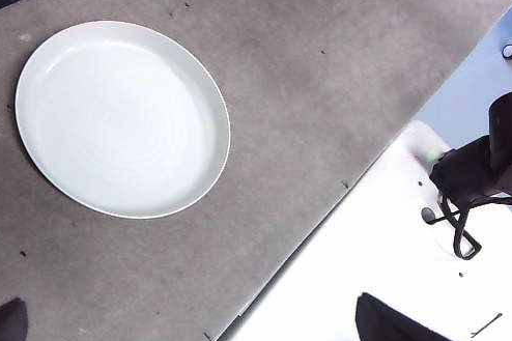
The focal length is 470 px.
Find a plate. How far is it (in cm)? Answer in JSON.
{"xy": [121, 116], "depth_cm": 41.6}
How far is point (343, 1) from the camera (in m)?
0.59
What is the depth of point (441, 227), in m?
0.52
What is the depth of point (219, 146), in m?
0.44
